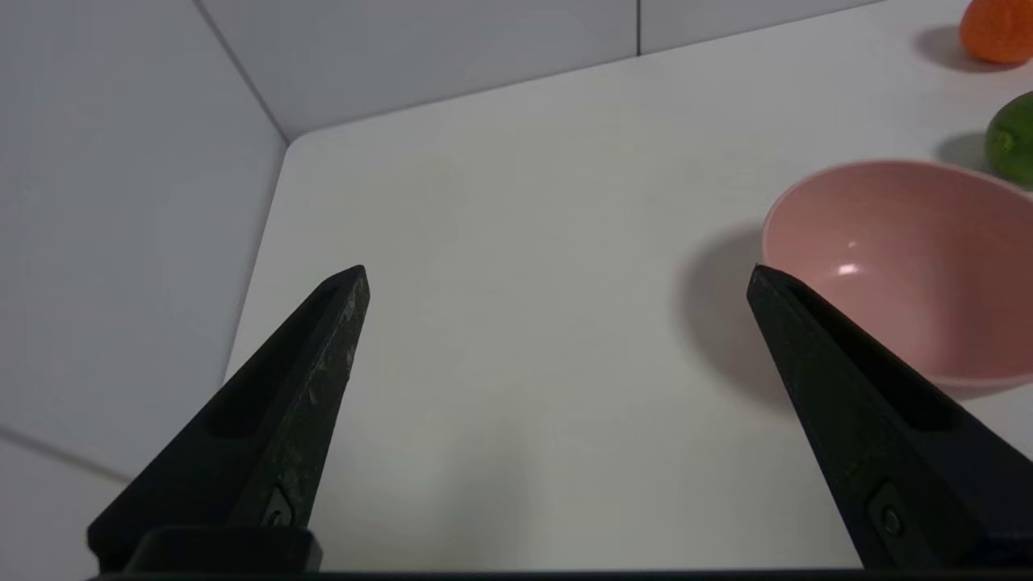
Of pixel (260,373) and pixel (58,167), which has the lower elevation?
pixel (58,167)

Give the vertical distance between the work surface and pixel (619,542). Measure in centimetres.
0.0

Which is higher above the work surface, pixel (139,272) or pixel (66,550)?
pixel (139,272)

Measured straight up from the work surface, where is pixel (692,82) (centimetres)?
0.0

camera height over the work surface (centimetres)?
30.2

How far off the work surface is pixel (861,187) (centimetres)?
5.5

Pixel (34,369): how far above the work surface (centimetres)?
12.5

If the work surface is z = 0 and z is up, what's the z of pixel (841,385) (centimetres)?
21.5

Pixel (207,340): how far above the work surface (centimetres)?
2.4

